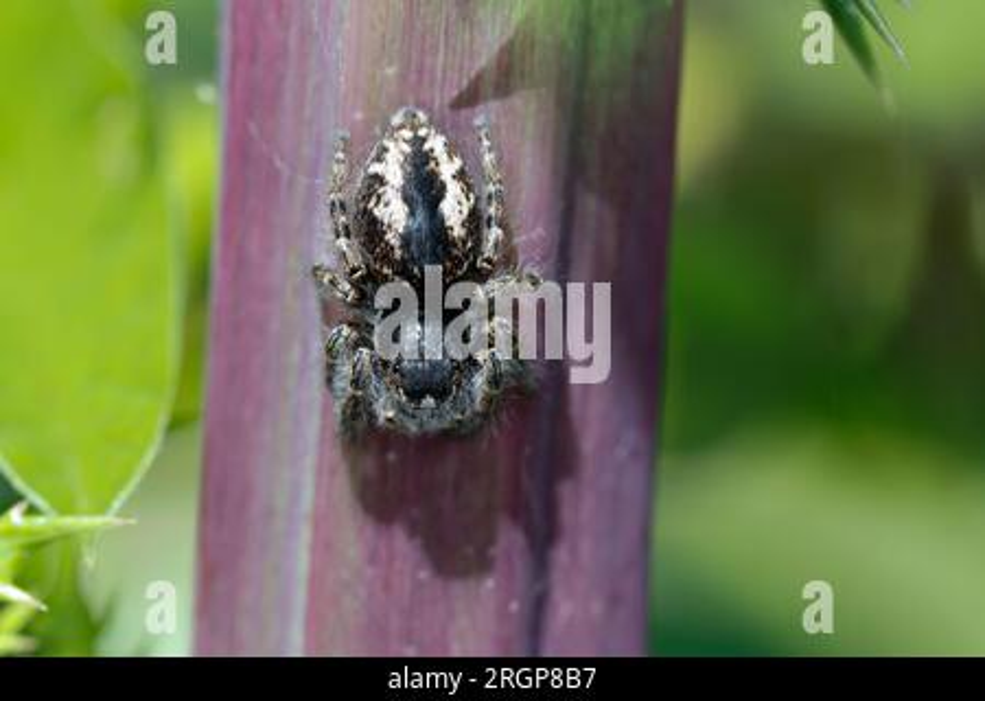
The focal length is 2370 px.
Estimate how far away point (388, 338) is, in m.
0.08
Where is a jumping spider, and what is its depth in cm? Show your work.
Location: (397, 248)
Edges: (414, 432), (419, 112)
Size in pixels = √((419 - 414)² + (432 - 112)²) = 320 px
True size ≈ 1.0 cm
Depth = focal length · true size / size in pixels = 2370 · 1.0 / 320 = 7.4 cm
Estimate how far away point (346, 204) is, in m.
0.07
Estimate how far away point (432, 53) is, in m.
0.07
